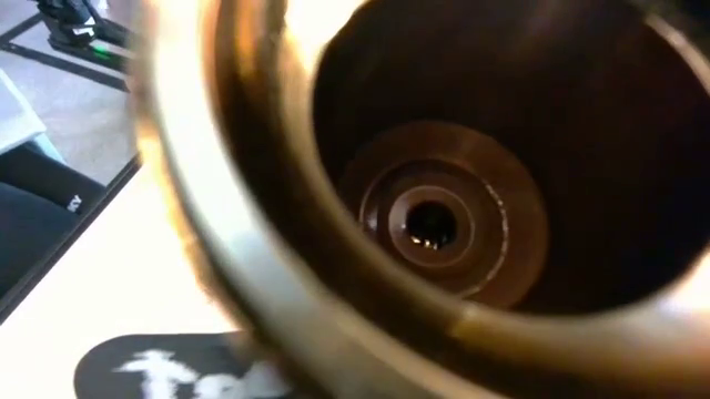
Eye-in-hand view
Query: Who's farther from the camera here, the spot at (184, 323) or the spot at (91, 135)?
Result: I'd go with the spot at (91, 135).
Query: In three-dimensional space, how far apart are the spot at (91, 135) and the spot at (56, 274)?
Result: Around 53.4 inches.
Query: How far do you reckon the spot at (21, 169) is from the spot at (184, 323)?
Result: Somewhere around 25.4 inches.
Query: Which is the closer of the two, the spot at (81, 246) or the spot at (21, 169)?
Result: The spot at (81, 246) is the nearer one.
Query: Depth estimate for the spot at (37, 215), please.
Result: Roughly 27.2 inches from the viewpoint.
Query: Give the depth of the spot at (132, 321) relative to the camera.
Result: That's 15.5 inches.
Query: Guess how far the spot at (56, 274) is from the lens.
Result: Roughly 16.1 inches from the viewpoint.
